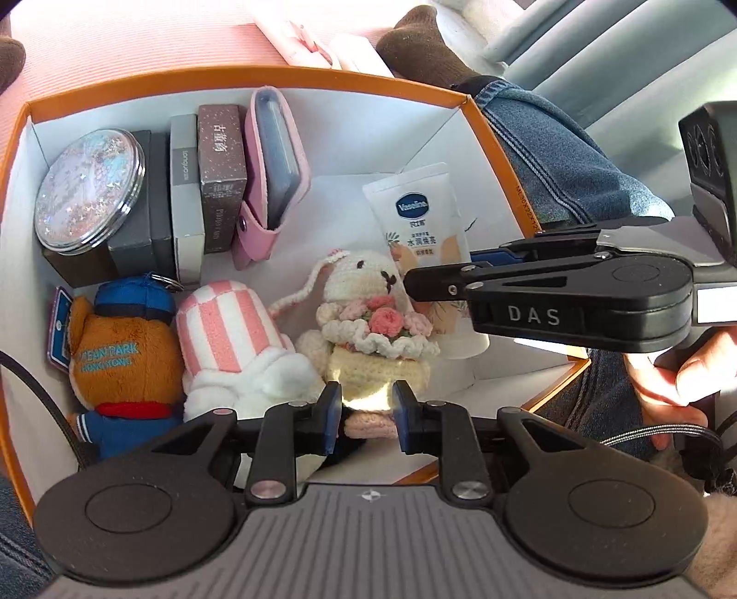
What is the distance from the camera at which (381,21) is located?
1.146 feet

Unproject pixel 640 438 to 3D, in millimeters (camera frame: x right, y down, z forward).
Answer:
(210, 103, 194)

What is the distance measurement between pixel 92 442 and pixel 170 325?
0.244ft

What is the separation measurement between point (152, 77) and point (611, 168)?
1.180 feet

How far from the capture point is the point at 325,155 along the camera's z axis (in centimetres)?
22.9

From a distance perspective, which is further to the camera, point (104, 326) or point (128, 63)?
point (128, 63)

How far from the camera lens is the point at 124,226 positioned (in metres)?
0.12

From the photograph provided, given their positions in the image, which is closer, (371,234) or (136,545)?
(136,545)

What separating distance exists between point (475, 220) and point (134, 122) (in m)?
0.23

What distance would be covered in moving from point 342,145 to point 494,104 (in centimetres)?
18.0

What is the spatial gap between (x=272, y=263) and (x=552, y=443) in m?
0.19

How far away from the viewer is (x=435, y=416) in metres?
0.10

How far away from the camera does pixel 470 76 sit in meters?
0.31

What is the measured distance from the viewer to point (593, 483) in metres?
0.05

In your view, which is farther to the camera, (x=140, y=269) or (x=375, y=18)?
(x=375, y=18)

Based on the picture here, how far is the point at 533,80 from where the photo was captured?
50.0 cm

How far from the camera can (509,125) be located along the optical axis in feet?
0.90

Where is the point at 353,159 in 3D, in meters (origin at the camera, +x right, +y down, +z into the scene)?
(-0.014, -0.113, 0.245)

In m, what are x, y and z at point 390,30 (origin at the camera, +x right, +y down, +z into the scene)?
(0.025, -0.374, 0.353)

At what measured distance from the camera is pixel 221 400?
0.413 feet

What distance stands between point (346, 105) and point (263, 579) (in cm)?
22.4

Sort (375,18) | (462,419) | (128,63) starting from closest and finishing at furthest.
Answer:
(462,419)
(128,63)
(375,18)

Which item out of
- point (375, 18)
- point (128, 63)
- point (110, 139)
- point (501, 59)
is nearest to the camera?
point (110, 139)
